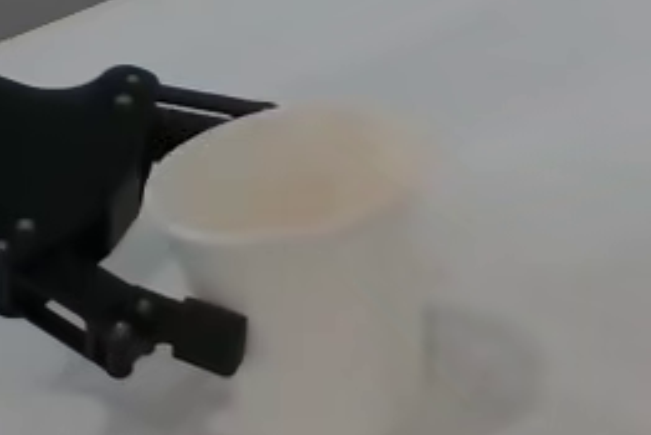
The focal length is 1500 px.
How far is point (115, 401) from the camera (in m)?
0.469
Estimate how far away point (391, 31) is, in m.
0.659
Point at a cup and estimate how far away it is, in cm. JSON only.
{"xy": [286, 207], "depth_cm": 42.6}
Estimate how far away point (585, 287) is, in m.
0.461
